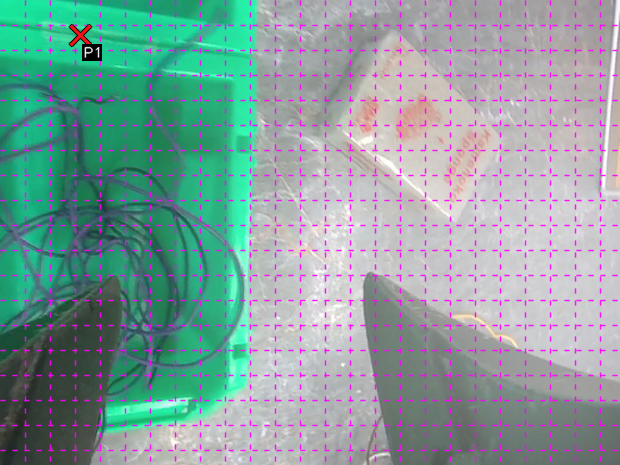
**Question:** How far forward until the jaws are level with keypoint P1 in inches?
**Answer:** roughly 3.1 inches

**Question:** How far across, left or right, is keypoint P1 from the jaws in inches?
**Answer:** left 2.2 inches

